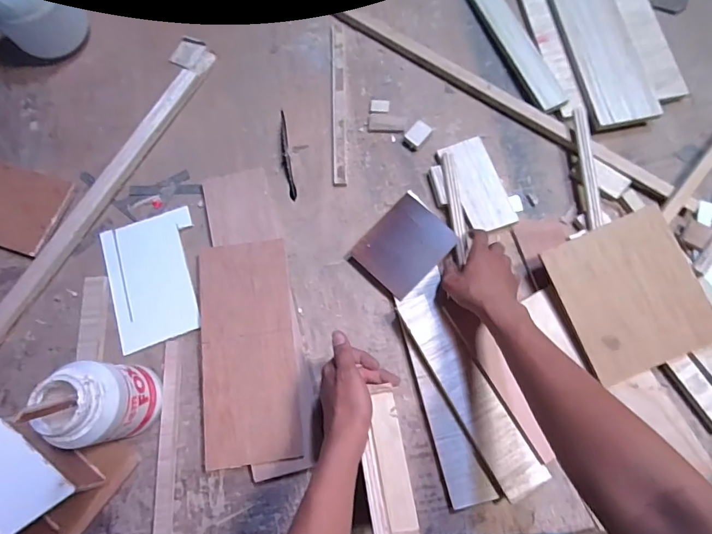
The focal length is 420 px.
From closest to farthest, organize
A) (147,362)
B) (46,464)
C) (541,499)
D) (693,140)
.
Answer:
(46,464) → (541,499) → (147,362) → (693,140)

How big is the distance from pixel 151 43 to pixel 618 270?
87.6 cm

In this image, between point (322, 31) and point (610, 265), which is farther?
point (322, 31)

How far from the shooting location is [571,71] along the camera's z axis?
0.72 metres

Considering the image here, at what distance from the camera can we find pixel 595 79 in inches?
27.89

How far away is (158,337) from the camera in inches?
25.08

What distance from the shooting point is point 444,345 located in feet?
1.93

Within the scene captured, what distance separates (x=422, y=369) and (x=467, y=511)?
0.637ft

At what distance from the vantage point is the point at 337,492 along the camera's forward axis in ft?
1.31

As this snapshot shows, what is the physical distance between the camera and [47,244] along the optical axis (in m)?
0.67

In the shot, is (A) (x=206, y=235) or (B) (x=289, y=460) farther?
(A) (x=206, y=235)

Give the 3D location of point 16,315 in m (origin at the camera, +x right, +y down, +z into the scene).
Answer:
(-0.519, 0.075, 0.643)

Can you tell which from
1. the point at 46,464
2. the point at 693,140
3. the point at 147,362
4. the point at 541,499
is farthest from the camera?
the point at 693,140

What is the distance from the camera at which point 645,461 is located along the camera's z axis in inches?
12.36

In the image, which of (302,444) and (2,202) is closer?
(302,444)

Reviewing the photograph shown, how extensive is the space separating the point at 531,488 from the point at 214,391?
0.44 metres

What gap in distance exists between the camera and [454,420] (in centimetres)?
57.6

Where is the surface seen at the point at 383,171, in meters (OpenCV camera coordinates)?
(0.046, -0.159, 0.702)

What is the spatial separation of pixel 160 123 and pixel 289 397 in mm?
512

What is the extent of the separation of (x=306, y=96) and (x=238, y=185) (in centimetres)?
20.8

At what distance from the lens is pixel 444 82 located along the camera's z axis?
74.4 centimetres

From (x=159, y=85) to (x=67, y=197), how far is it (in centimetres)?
25.9

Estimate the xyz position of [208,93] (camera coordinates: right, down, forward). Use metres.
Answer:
(-0.257, -0.304, 0.737)
